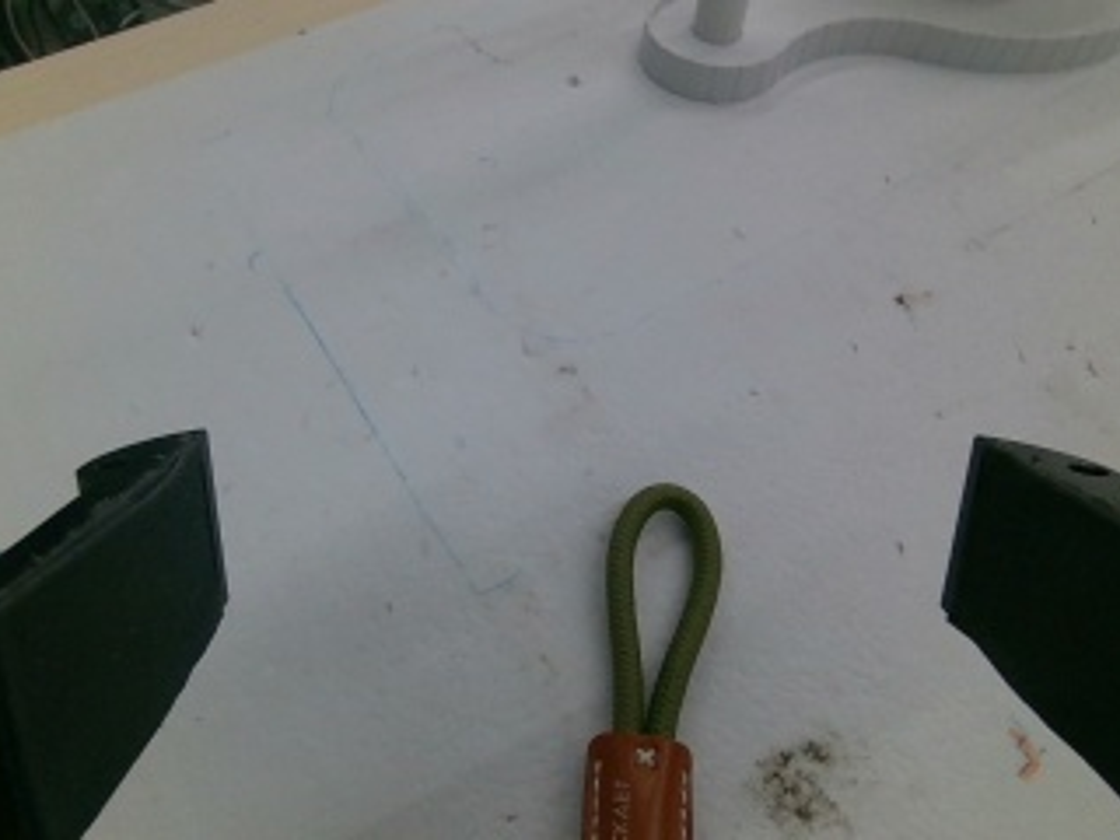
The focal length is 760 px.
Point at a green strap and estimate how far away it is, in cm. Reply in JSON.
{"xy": [663, 498], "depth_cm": 20.3}
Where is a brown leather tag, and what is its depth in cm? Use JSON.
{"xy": [638, 764], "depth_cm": 16.6}
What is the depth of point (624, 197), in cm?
27.5
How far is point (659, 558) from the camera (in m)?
0.204
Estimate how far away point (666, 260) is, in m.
0.259
